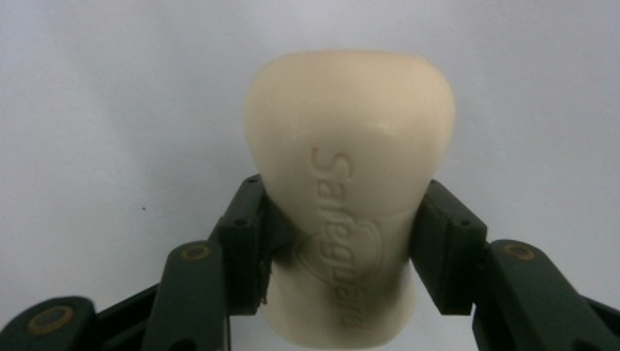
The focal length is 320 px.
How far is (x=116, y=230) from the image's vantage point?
143mm

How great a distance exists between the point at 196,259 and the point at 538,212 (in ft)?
0.49

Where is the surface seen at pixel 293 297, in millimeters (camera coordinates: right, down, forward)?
(-5, 36, 92)

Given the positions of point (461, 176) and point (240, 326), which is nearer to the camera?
point (461, 176)

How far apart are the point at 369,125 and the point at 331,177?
15mm

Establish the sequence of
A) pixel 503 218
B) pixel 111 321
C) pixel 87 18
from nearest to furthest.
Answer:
1. pixel 111 321
2. pixel 87 18
3. pixel 503 218

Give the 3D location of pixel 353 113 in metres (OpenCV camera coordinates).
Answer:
(0.009, -0.013, 0.069)

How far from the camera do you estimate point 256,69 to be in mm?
125

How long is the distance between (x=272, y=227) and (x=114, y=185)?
3.66 inches

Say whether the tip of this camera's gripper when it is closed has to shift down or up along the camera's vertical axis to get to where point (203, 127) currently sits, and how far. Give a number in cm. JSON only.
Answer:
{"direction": "up", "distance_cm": 2.6}

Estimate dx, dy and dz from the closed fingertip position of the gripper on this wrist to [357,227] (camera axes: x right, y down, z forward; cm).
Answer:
(0.3, 0.6, -3.3)

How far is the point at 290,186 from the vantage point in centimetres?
7.8

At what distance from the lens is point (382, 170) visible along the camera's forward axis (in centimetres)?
7.3

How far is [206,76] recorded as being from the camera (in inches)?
4.95

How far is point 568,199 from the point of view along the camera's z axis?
14.1cm

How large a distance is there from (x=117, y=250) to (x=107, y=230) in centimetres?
1.1

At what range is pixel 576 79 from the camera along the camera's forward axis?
0.414ft

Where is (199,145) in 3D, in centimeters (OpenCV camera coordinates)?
(-4.6, -1.2, 13.3)

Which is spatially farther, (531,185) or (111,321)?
(531,185)

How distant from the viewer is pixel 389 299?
89 millimetres

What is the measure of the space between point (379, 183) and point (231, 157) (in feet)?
0.26

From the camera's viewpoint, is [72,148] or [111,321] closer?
[111,321]

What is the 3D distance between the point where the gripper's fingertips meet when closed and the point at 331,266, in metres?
0.03

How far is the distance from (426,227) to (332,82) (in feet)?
0.14

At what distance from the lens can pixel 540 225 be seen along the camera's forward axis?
14.4 cm

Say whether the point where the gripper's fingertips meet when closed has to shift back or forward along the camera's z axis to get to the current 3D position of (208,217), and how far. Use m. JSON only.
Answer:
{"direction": "forward", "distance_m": 0.030}

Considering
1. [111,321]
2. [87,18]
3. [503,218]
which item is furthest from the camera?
[503,218]
